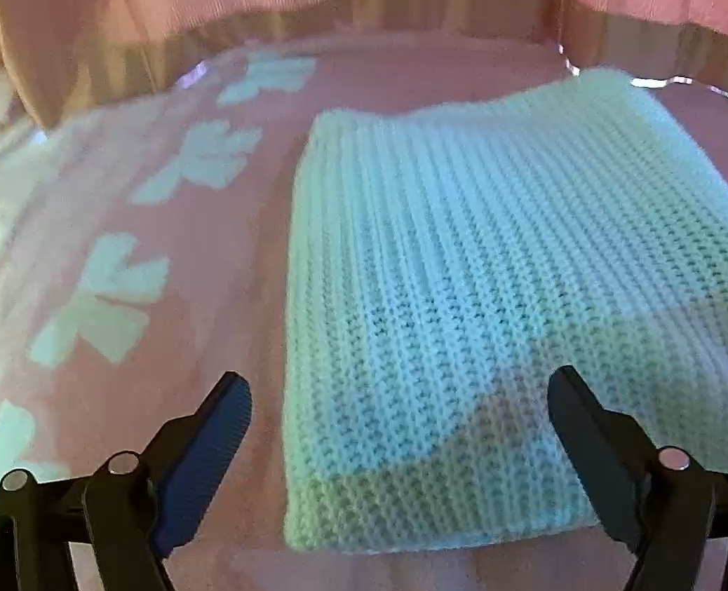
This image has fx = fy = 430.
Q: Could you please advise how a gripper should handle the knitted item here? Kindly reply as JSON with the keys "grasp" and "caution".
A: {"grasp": "Pinch a folded edge gently between the fingers and lift slowly", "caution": "Avoid snagging or stretching the knit stitches"}
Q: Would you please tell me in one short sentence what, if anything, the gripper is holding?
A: The gripper's fingers are open and don't appear to be holding anything.
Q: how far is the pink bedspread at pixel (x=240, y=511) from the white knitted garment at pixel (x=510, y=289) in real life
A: Estimated: 14.7 centimeters.
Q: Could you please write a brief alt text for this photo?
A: Pale knitted fabric on a pink patterned cloth, between open gripper fingers
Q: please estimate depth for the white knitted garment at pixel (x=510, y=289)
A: Somewhere near 15.5 centimeters.
